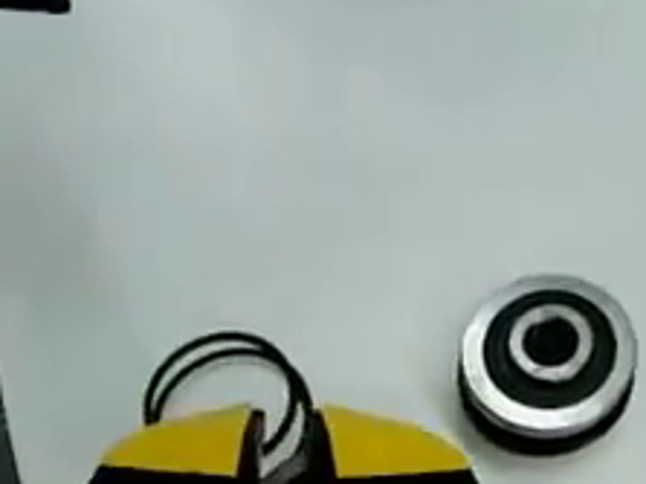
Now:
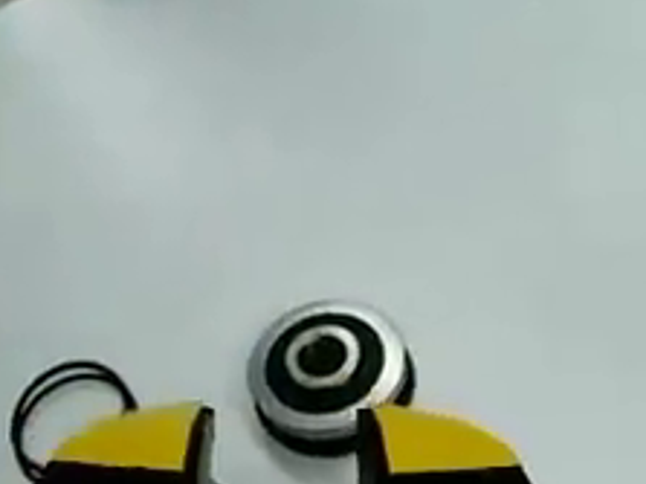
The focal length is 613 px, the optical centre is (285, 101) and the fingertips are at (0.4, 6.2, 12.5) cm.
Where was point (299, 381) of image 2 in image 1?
[525, 368]
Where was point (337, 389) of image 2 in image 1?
[568, 380]
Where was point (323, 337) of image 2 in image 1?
[551, 319]
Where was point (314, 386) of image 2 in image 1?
[542, 376]
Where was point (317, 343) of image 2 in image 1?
[544, 325]
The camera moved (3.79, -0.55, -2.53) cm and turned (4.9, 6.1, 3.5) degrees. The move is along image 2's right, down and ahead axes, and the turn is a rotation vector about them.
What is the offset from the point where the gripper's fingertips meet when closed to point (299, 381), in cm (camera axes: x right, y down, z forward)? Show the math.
In image 1: (525, 368)
Lens distortion: too large to triangulate
Depth by eye ≈ 14.4 cm
Right of the camera ≈ 0.4 cm
Down from the camera ≈ 7.1 cm
Offset = (right, down, depth) − fingertips = (0.4, 7.1, 14.4) − (0.4, 6.2, 12.5) = (0.0, 0.9, 1.9) cm
If I closed now, would that point be between the fingertips? no
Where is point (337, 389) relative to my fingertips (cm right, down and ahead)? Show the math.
In image 1: (568, 380)
Lens distortion: too large to triangulate
Depth by eye ≈ 14.0 cm
Right of the camera ≈ 1.3 cm
Down from the camera ≈ 7.1 cm
Offset = (right, down, depth) − fingertips = (1.3, 7.1, 14.0) − (0.4, 6.2, 12.5) = (0.9, 0.9, 1.5) cm
If I closed now, would that point be between the fingertips? maybe
